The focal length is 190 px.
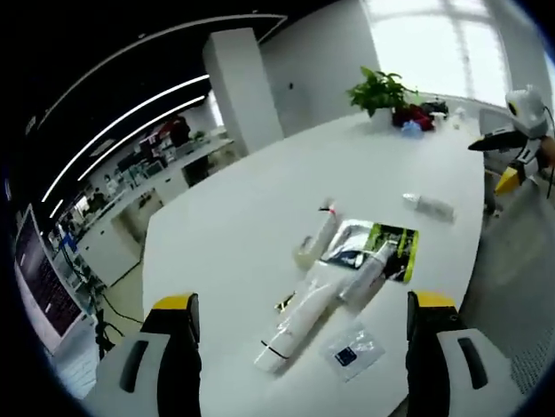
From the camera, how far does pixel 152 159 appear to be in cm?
333.8

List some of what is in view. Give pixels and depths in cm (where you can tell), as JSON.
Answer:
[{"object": "clear bottle", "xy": [430, 205]}, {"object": "long white tube", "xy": [301, 320], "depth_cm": 21.6}, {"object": "red cap", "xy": [329, 210], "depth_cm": 37.3}, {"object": "green-and-black packet", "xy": [394, 249], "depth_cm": 27.4}, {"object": "white table", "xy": [234, 217], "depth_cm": 55.3}]

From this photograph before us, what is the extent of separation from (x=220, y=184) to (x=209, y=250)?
46.7cm

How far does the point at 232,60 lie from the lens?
1980mm

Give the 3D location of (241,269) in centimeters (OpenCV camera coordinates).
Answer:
(-7.7, 12.5, 36.9)

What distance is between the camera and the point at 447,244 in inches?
9.00

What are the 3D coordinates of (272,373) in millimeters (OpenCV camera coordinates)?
(-15, 221, 181)

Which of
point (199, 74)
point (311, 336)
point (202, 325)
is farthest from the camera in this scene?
point (199, 74)

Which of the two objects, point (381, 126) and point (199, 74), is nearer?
point (381, 126)

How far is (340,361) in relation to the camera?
169mm

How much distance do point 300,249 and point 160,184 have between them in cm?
222.1

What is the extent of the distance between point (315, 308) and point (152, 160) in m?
4.354

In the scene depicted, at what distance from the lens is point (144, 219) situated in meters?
2.961

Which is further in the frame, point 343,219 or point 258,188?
point 258,188

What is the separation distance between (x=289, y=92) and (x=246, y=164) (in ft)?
8.175

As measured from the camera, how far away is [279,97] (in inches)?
117.19

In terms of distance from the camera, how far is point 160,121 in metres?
4.193

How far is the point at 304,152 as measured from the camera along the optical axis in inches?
33.96
